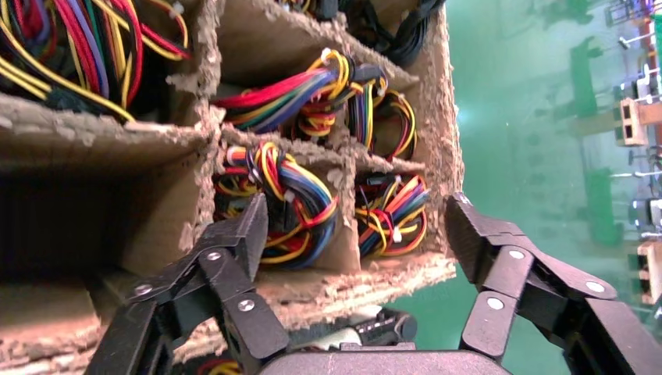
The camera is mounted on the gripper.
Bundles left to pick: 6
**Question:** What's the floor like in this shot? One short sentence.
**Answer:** The floor is a shiny green.

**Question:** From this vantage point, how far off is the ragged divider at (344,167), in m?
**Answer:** 0.228

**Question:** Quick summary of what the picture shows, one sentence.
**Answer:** A black two-fingered gripper is over a worn, compartmented cardboard box holding bundles of multicolored wires.

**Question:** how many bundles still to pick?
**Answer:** 6 bundles

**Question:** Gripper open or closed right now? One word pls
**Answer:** Open

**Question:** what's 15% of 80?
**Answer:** It's 12

